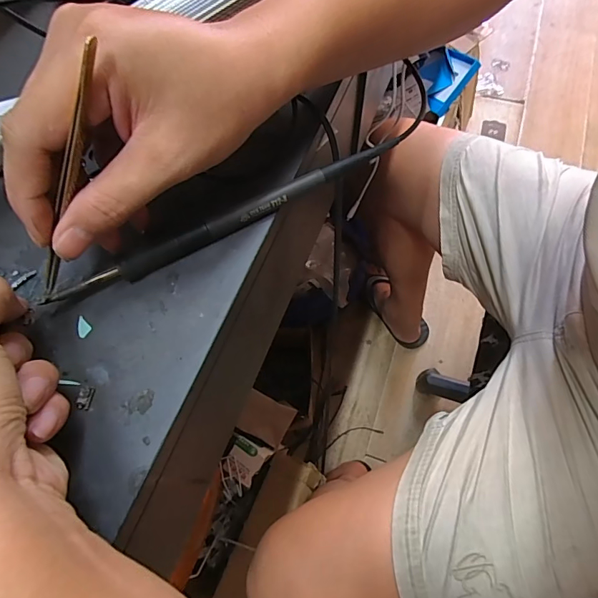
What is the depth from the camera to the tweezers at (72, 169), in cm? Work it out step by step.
Edge pixels: (95, 40), (45, 303)
Physical size parallel to the image plane ≈ 12.2 cm
Size in pixels = √((95 - 45)² + (303 - 40)²) = 268 px
Focal length ≈ 410 px
Distance from the camera = focal length × physical size / size in pixels = 410 × 12.2 / 268 = 18.7 cm
